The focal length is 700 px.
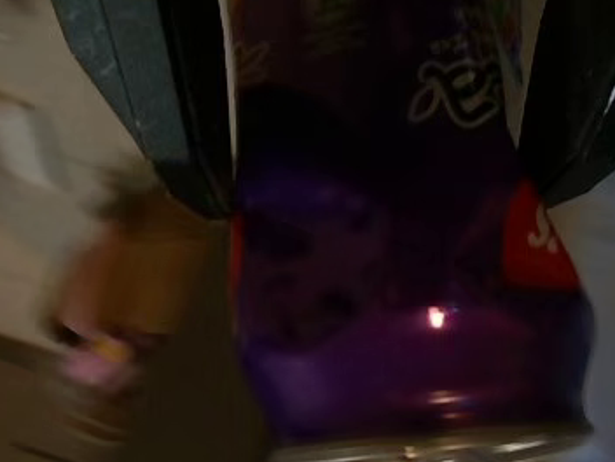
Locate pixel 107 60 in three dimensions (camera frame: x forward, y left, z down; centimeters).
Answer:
(7.1, 2.0, -1.7)

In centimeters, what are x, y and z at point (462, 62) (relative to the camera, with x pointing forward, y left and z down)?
(8.2, -1.8, -2.0)

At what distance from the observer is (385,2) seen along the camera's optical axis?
8.4 cm

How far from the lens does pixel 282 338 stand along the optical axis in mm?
75

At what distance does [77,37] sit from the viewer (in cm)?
7.1

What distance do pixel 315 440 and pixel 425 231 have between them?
0.084ft

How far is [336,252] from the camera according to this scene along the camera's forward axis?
0.077 meters

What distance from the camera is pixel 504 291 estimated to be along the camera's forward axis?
7.4cm

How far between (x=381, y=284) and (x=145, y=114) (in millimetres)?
32

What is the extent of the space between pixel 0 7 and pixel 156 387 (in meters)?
0.529

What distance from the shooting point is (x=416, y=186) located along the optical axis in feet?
0.259

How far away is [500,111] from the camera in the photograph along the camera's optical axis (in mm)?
82

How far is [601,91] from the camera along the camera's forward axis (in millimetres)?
80

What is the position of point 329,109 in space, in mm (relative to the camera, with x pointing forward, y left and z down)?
(85, -2, -15)

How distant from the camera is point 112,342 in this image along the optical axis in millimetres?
950

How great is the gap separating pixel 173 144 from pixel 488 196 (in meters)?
0.037

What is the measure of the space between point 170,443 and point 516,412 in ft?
2.801
